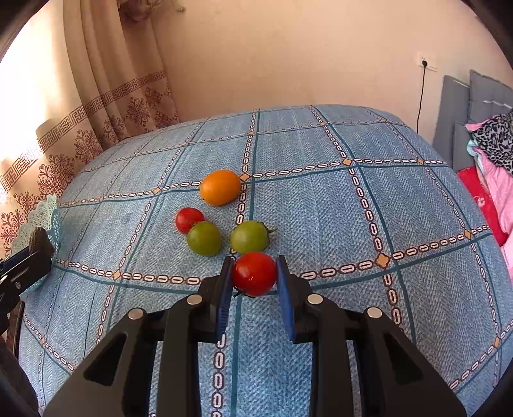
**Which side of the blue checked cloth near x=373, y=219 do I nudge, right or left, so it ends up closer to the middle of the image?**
right

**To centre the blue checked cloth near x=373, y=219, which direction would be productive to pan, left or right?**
right

